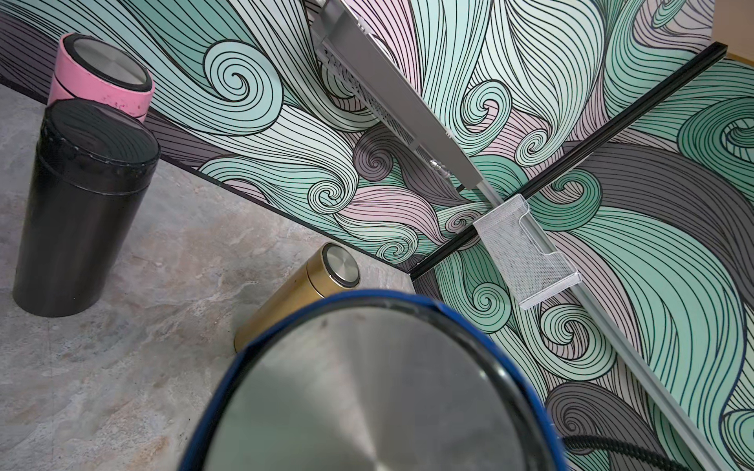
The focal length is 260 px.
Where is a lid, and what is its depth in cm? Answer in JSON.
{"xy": [98, 146], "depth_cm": 18.8}
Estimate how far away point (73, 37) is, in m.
0.229
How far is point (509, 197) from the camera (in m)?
0.850
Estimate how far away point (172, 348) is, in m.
0.344
